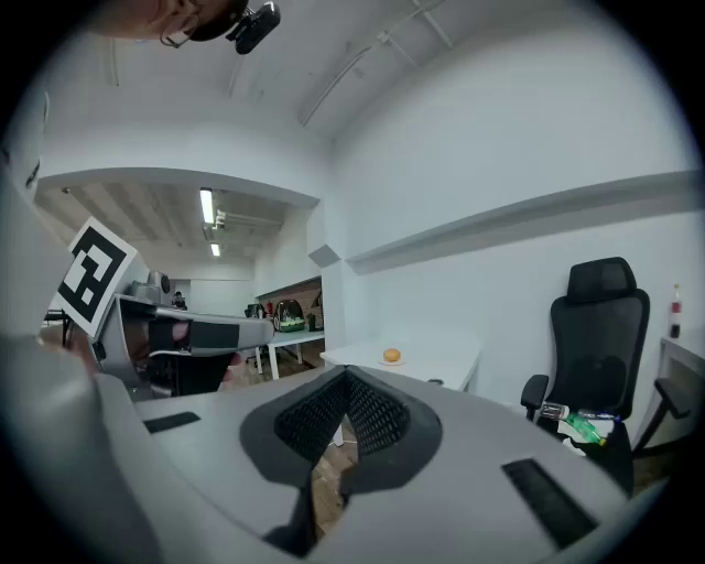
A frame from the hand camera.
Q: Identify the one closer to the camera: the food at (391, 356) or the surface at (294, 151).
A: the food at (391, 356)
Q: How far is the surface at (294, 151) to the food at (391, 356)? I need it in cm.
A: 209.3 cm
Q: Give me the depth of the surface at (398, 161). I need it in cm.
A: 108.0 cm
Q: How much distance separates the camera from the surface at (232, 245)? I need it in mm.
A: 4415 mm
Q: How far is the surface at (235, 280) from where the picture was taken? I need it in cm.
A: 522.8 cm
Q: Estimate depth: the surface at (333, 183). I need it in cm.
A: 172.9 cm
